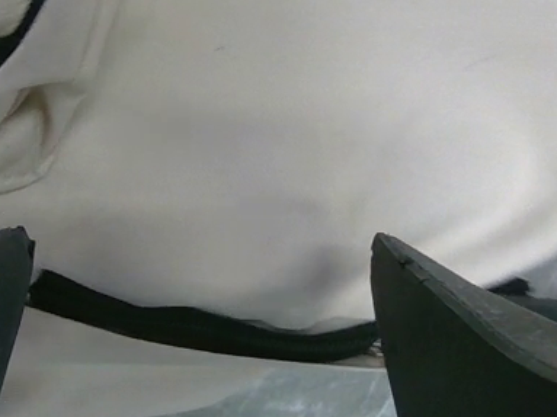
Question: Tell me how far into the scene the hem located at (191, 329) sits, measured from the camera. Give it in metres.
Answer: Looks like 0.182m.

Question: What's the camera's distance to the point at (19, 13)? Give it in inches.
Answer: Roughly 4.6in from the viewpoint.

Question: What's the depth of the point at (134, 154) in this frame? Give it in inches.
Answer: That's 6.8in.

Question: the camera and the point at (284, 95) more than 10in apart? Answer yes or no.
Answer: No.

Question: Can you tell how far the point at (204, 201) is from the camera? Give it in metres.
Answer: Estimated at 0.180m.

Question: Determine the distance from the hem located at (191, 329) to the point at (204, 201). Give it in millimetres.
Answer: It's about 37mm.

